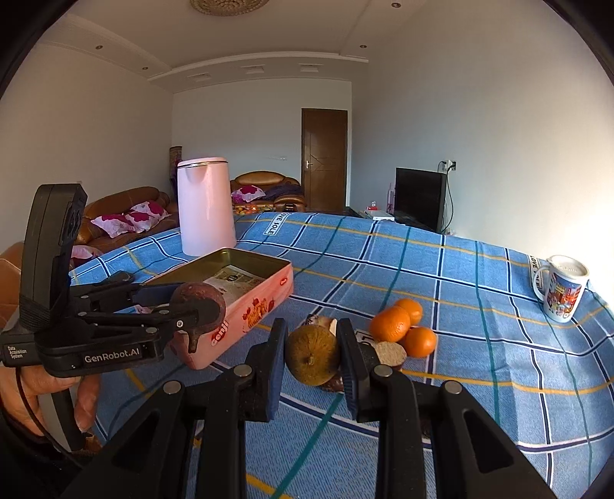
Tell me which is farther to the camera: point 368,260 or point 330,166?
point 330,166

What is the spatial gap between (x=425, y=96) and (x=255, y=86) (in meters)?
3.306

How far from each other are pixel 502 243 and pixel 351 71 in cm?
385.8

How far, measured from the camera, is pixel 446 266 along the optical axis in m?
0.397

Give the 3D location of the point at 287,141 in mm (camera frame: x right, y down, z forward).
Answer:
(-413, -2281, 3937)

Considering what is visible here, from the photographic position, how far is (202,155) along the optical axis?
3795 millimetres

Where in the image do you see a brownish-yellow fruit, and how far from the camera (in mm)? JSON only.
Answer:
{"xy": [312, 355], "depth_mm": 95}

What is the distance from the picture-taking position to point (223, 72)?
2860 millimetres

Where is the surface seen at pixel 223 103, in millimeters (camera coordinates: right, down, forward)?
(-1616, -3010, 3446)

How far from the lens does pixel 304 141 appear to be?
4026 mm

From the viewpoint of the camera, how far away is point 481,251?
15.35 inches

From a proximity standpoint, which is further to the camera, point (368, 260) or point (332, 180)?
point (332, 180)

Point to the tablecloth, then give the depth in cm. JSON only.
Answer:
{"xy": [498, 346], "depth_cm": 21.0}

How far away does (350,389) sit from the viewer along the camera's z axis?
7.8cm

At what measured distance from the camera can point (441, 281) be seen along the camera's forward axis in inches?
14.75

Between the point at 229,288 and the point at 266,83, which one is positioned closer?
the point at 229,288

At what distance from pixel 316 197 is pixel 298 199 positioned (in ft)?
3.600

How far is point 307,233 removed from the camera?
20.96 inches

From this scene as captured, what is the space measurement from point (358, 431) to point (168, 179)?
15.690ft
